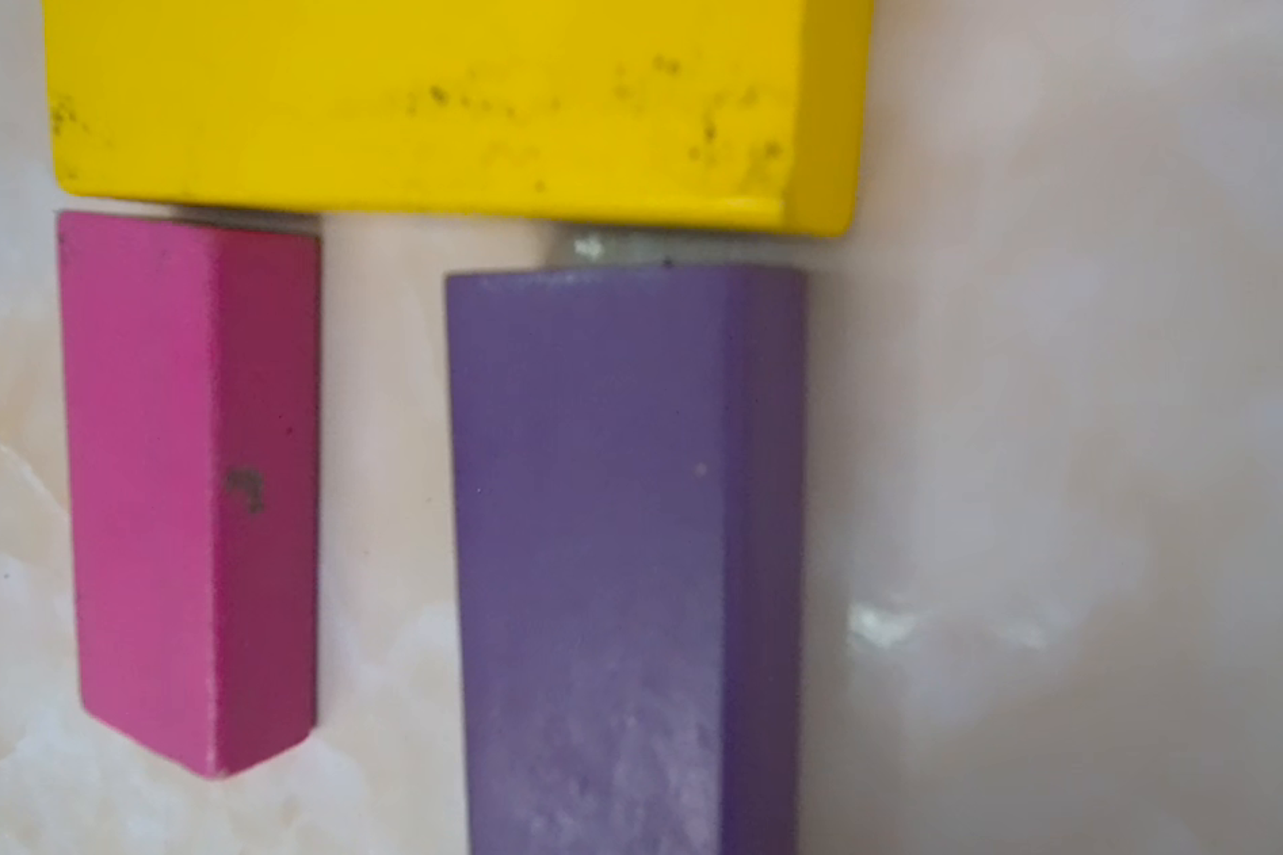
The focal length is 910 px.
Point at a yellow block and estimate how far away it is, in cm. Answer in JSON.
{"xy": [523, 2], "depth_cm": 7.3}
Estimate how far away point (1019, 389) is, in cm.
7.4
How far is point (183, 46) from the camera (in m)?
0.092
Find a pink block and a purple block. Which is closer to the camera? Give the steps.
Pink block: pixel (188, 306), depth ≈ 9.9 cm
Purple block: pixel (632, 374), depth ≈ 7.2 cm
Comparison: 7.2 < 9.9
Answer: purple block
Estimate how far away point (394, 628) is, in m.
0.112
